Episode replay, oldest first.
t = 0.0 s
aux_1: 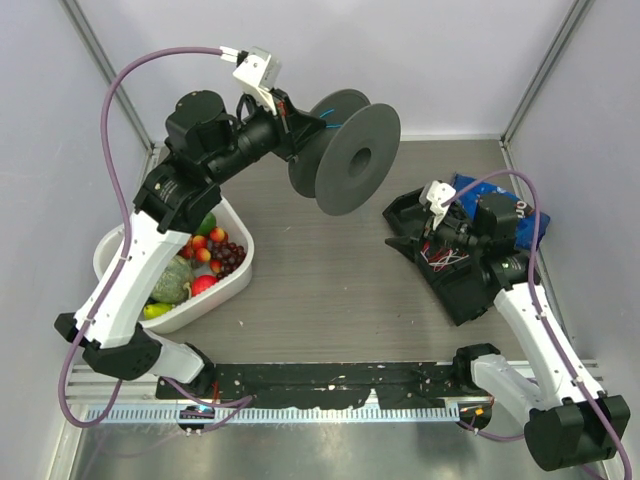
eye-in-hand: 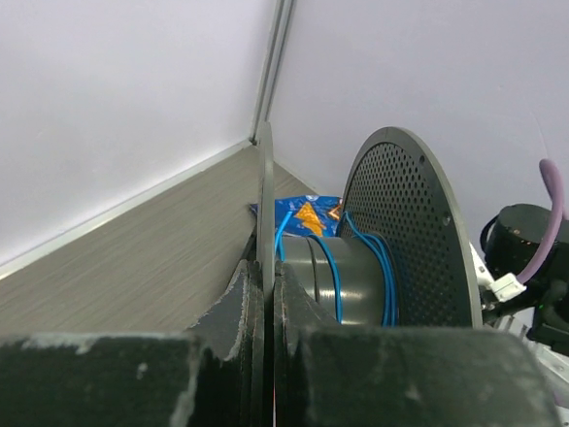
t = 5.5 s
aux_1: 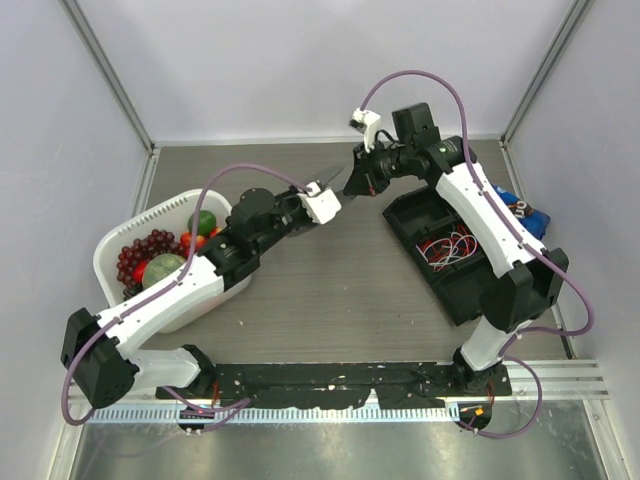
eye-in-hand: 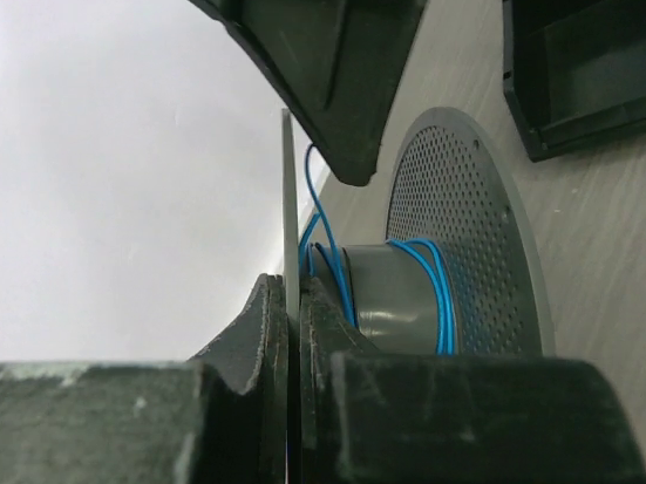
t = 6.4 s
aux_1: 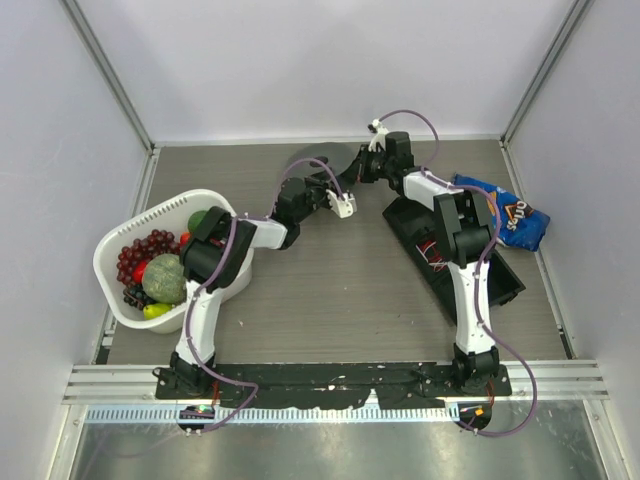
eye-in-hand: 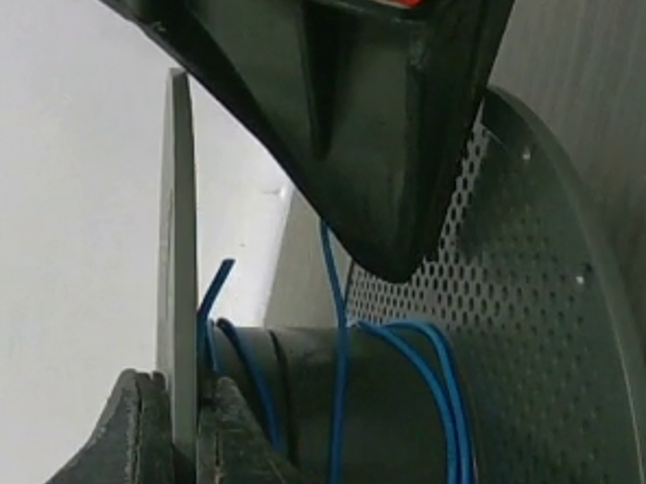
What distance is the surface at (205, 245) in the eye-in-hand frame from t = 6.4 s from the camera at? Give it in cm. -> About 42 centimetres.
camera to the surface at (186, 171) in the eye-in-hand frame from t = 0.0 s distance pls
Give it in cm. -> About 89 centimetres.
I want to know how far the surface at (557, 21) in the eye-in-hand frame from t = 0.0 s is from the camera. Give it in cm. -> About 55 centimetres.
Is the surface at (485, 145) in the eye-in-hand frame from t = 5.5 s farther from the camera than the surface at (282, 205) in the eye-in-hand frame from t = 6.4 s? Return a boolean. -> False
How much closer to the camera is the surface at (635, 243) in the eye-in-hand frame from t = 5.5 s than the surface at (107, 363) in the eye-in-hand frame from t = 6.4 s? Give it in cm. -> 5 centimetres.
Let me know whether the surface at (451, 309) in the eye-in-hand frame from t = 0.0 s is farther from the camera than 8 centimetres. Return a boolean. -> True
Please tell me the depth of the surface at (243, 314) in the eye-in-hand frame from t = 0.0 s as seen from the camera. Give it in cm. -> About 9 centimetres.
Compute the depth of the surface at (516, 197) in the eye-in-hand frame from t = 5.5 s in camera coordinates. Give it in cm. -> About 14 centimetres.
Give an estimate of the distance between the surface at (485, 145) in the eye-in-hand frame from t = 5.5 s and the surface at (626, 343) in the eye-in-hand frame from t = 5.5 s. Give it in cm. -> About 26 centimetres.
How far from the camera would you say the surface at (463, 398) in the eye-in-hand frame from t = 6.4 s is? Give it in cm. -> About 18 centimetres.
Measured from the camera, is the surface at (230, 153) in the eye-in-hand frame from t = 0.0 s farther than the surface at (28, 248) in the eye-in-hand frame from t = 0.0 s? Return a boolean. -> True
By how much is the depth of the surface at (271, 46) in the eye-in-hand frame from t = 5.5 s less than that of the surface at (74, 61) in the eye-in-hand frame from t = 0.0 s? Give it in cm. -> 39 centimetres.
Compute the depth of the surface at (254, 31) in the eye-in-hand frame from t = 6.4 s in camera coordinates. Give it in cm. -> About 15 centimetres.
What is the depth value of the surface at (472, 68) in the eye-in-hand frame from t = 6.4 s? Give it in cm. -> About 16 centimetres.
